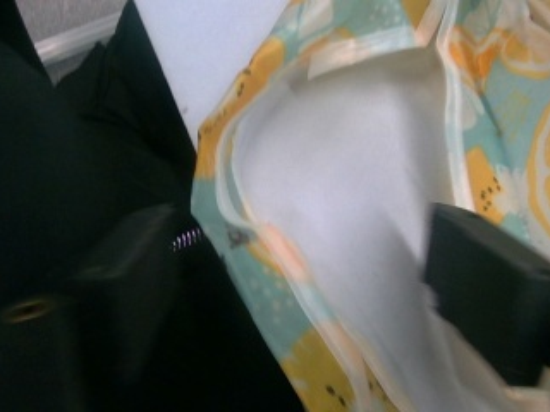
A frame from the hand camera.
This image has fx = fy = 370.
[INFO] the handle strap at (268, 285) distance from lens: 86 mm
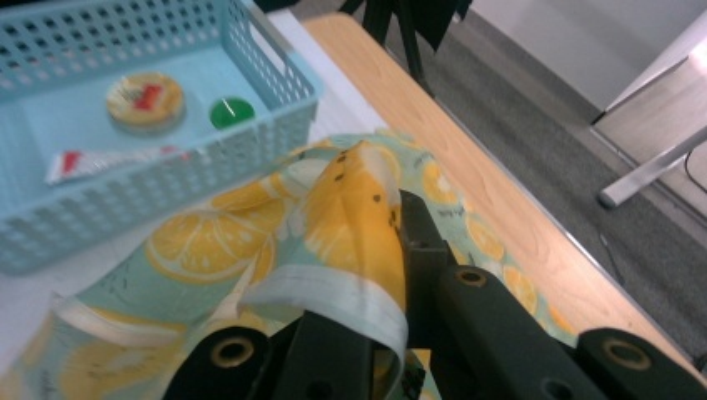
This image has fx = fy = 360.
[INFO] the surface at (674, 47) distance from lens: 1245 mm
